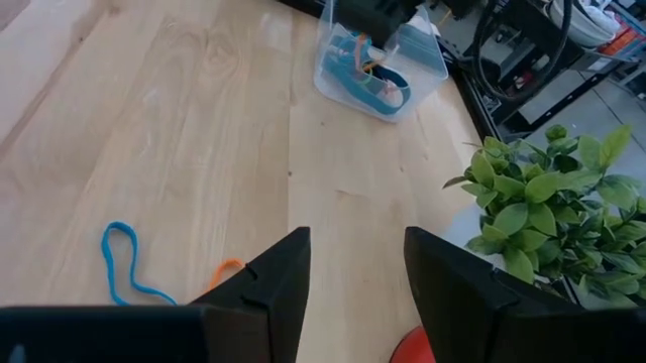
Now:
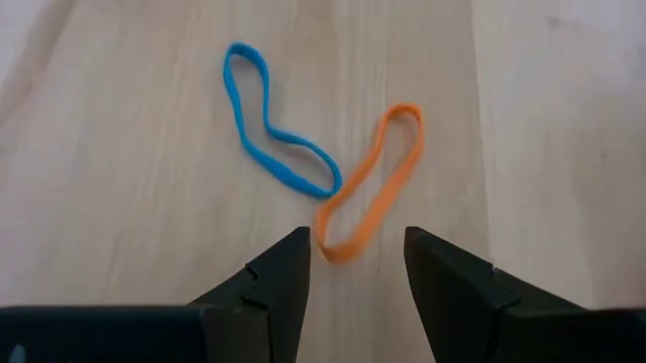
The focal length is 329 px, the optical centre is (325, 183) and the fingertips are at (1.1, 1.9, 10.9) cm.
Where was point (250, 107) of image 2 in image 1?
[121, 268]
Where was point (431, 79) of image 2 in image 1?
[256, 237]
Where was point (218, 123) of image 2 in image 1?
[94, 281]
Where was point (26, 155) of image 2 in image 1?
out of view
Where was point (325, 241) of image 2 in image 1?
out of view
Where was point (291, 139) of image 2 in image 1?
[150, 291]
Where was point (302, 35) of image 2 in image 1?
[166, 210]
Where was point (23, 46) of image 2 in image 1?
out of view
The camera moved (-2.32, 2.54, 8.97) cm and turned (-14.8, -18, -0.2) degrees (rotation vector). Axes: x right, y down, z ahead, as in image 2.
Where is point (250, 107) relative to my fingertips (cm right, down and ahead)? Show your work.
Same point in image 1: (121, 268)
Lens distortion: small
With the camera's turn undone = (121, 268) rotated by (14.8, 18, 0.2) degrees = (248, 175)
Shift in y = 175 - 107 = 68 px
Pixels from centre = 175 - 183 = -8 px
Depth = (focal length * move down - pixels from centre * move ahead) / shift = (329 * 2.54 - (-8) * 8.97) / 68 = (835.66 - (-71.76)) / 68 = 907.42 / 68 = 13.3 cm
Right of the camera = (x - centre x) * depth / focal length = (250 - 325) * 13.3 / 329 = -3.0 cm
Down from the camera = (y - centre y) * depth / focal length = (107 - 183) * 13.3 / 329 = -3.1 cm
From the fingertips = (right, down, depth) - fingertips = (-3.0, -3.1, 13.3) - (1.1, 1.9, 10.9) = (-4.1, -5.0, 2.4) cm
Between the fingers? no
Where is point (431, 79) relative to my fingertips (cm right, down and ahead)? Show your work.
Same point in image 1: (256, 237)
Lens distortion: small
With the camera's turn undone = (256, 237) rotated by (14.8, 18, 0.2) degrees = (361, 151)
Shift in y = 151 - 79 = 72 px
Pixels from centre = 151 - 183 = -32 px
Depth = (focal length * move down - pixels from centre * move ahead) / shift = (329 * 2.54 - (-32) * 8.97) / 72 = (835.66 - (-287.04)) / 72 = 1122.7 / 72 = 15.6 cm
Right of the camera = (x - centre x) * depth / focal length = (431 - 325) * 15.6 / 329 = 5.0 cm
Down from the camera = (y - centre y) * depth / focal length = (79 - 183) * 15.6 / 329 = -4.9 cm
From the fingertips = (right, down, depth) - fingertips = (5.0, -4.9, 15.6) - (1.1, 1.9, 10.9) = (3.9, -6.8, 4.7) cm
Between the fingers? no
